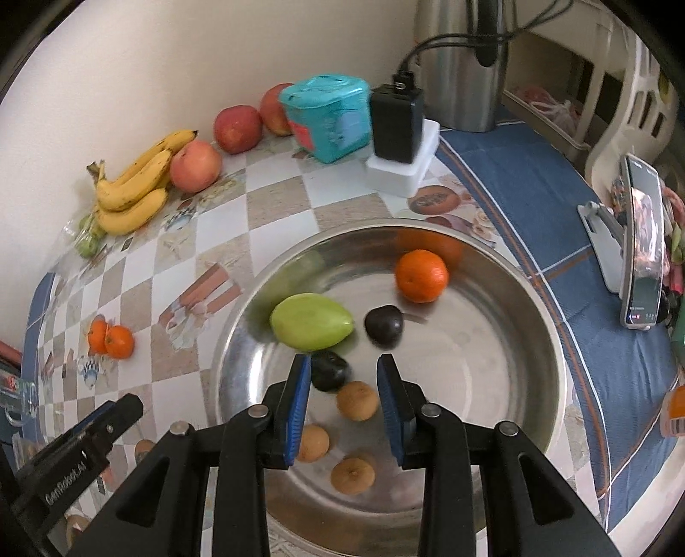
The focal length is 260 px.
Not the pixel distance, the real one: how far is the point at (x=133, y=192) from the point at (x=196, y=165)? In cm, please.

11.4

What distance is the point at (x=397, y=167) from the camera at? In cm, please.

21.5

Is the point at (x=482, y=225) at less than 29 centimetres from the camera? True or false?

True.

